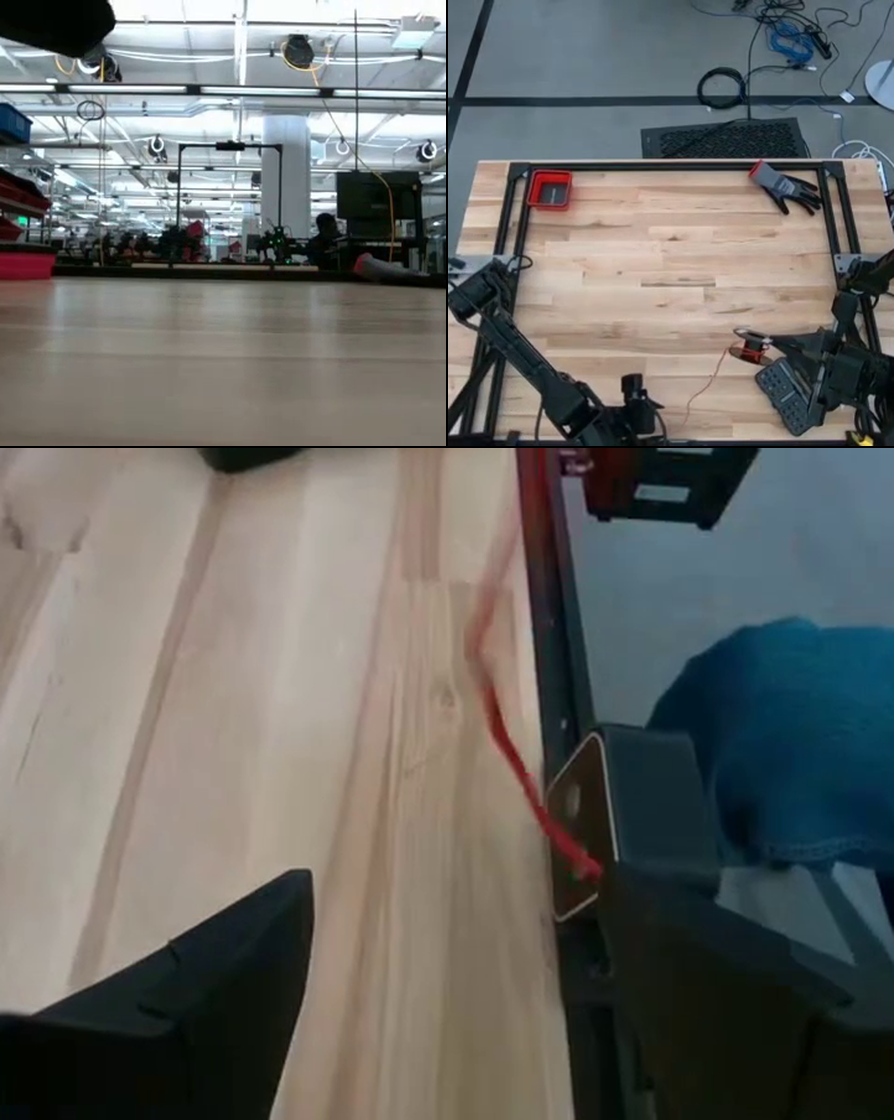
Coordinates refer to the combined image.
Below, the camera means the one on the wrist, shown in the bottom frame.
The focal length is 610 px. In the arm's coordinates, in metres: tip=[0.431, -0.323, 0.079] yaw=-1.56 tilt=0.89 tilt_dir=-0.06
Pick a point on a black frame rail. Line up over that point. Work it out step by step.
Black frame rail: pixel (548, 654)
Spot straight below the gripper: (422, 987)
Error right in the image ≈ 0.049 m
Error up in the image ≈ 0.125 m
Image right, in the arm's axes = (cos(yaw), sin(yaw)) = (cos(-1.56), sin(-1.56)) = (0.011, -1.000)
Image up, in the arm's axes = (-sin(yaw), cos(yaw)) = (1.000, 0.011)
Move = error right · image right + error up · image up = 0.049 · (0.011, -1.000) + 0.125 · (1.000, 0.011) = (0.126, -0.048) m
New position = tip + move = (0.431, -0.323) + (0.126, -0.048) = (0.557, -0.371) m
Length of the move = √(0.126² + (-0.048)²) = 0.135 m
Lined up to begin with (within 0.02 m)? 0.135 ≥ 0.02, so no
